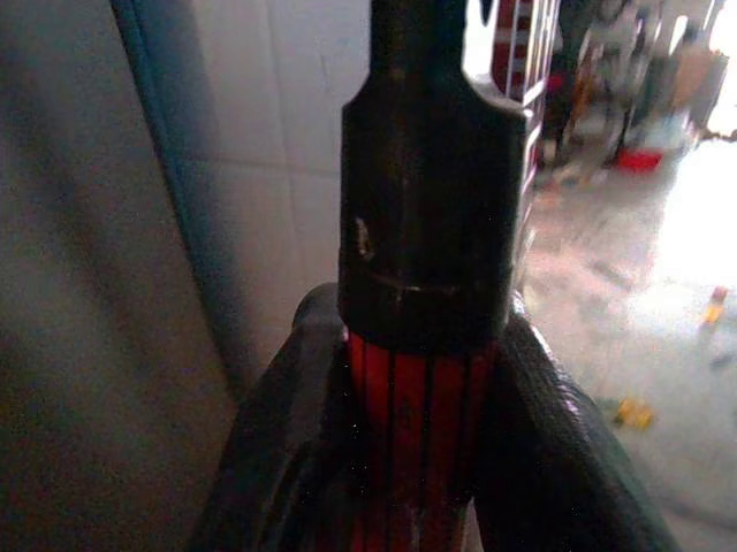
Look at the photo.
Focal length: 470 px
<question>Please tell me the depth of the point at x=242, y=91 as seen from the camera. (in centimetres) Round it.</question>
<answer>About 50 centimetres</answer>
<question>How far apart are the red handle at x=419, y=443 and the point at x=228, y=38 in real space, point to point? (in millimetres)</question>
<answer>About 514 millimetres</answer>
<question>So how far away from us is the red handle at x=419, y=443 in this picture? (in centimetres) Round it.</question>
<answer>About 7 centimetres</answer>
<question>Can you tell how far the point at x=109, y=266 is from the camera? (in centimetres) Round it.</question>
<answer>About 48 centimetres</answer>
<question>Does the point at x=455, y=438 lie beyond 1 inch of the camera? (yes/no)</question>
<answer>Yes</answer>
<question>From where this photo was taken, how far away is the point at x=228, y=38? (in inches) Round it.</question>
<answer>About 19 inches</answer>
